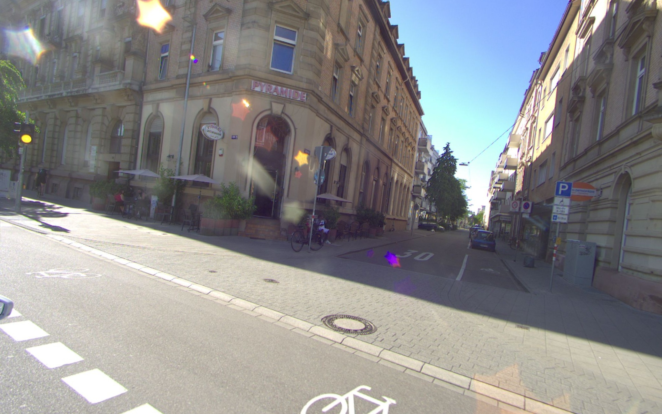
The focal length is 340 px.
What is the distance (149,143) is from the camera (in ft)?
58.4

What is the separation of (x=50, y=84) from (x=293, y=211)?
67.4ft

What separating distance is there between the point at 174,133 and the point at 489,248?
21893 mm

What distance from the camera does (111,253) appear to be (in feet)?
25.0

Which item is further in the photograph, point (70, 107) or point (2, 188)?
point (70, 107)

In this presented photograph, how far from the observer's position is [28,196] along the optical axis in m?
21.2

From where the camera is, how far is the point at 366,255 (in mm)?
14246

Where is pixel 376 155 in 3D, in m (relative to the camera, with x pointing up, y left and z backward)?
(4.25, -3.23, -24.84)

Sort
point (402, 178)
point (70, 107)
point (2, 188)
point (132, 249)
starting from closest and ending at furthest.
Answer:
point (132, 249), point (2, 188), point (70, 107), point (402, 178)

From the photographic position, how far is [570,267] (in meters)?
12.7

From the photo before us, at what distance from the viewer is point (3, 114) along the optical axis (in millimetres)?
18316

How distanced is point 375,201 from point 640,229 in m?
18.0

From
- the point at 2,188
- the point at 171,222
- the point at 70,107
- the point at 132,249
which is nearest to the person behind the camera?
the point at 132,249

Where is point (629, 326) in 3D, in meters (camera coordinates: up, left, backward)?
(-2.13, -5.98, -6.86)

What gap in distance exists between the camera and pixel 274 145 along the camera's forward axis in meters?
16.1

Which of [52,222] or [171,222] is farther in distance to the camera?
[171,222]

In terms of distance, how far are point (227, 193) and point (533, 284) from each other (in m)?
11.7

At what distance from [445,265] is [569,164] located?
925cm

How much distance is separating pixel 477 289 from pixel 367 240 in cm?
1088

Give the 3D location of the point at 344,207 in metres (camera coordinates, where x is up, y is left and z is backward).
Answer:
(0.49, -0.69, -20.16)

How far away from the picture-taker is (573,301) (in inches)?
356

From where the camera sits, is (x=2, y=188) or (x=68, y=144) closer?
(x=2, y=188)

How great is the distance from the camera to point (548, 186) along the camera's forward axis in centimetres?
2178
